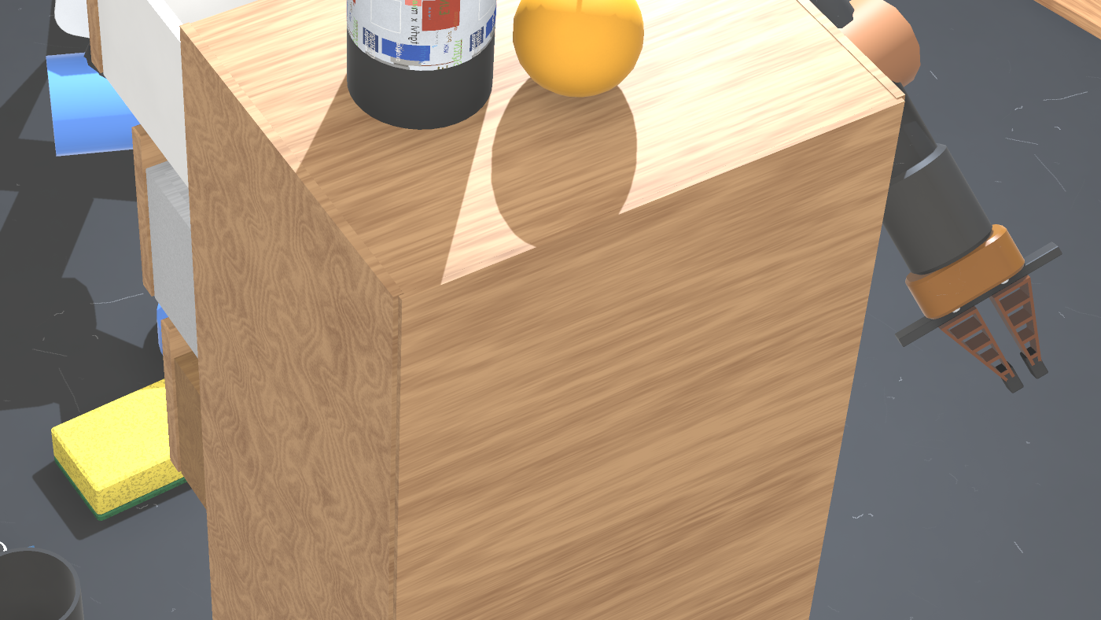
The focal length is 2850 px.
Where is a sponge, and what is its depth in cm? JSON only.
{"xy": [119, 452], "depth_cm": 200.7}
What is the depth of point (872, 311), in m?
2.192
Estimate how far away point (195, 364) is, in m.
1.774
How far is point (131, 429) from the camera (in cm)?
202.3
